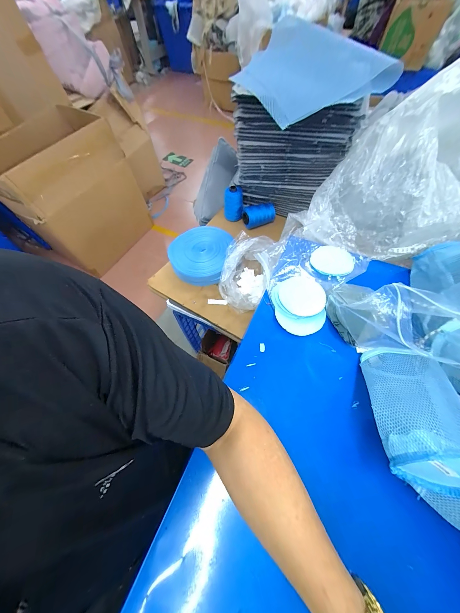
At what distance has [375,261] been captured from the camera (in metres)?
0.573

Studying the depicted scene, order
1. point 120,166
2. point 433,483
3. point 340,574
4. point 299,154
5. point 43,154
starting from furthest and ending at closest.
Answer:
point 120,166
point 43,154
point 299,154
point 433,483
point 340,574

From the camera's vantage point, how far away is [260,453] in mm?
249

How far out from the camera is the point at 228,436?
0.263 meters

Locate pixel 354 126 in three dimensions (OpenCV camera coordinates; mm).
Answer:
(300, -433, 526)

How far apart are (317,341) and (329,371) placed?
0.211 ft

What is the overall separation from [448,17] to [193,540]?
121.20 inches

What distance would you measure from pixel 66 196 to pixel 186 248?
1032 mm

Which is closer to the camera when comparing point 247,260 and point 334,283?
point 334,283

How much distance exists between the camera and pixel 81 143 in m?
1.148

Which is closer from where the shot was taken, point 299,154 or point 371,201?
point 371,201

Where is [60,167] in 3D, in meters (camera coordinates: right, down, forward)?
(-0.891, -0.731, 1.154)

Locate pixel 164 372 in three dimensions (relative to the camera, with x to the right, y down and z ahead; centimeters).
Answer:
(-6.1, 6.1, 20.4)

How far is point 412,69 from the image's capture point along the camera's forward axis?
1.593 m

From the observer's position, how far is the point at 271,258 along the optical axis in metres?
0.569

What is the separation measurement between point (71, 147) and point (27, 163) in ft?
0.718

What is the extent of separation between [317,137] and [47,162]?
4.321 ft

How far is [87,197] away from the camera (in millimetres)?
1291

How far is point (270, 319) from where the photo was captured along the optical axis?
49.4cm

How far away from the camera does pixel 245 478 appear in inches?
9.57

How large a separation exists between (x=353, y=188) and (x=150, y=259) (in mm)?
1458

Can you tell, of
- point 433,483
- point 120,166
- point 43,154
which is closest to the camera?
point 433,483

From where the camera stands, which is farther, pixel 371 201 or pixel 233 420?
pixel 371 201
